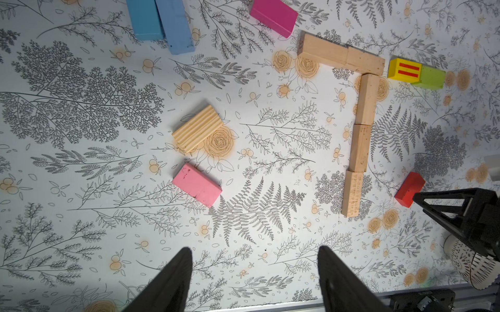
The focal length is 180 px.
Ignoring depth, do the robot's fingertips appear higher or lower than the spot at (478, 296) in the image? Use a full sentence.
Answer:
The robot's fingertips are higher in the image.
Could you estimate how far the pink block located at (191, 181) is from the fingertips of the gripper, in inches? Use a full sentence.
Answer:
The straight-line distance between the gripper tips and the pink block located at (191, 181) is 6.2 in.
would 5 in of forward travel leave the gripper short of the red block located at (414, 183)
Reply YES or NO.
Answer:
YES.
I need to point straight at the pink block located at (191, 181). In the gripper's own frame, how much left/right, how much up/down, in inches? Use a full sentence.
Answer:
To center the pink block located at (191, 181) on the tool axis, the gripper moves 3.1 in to the left and 1.7 in down.
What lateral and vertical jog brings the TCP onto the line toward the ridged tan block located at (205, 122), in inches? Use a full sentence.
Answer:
In the plane perpendicular to the gripper's axis, the tool must move to align with the ridged tan block located at (205, 122) by 2.4 in to the left and 0.8 in up.
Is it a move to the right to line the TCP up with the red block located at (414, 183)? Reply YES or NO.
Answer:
YES.
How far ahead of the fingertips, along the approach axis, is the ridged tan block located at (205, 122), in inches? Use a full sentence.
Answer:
To be level with the ridged tan block located at (205, 122), the gripper must still advance 6.1 in.
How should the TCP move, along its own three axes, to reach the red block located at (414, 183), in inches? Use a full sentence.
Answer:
Measured from the fingertips in gripper coordinates, the red block located at (414, 183) lies 12.4 in to the right, 4.4 in down and 8.6 in forward.
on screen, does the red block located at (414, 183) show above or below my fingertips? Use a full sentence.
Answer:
In the frame, the red block located at (414, 183) is above the fingertips.
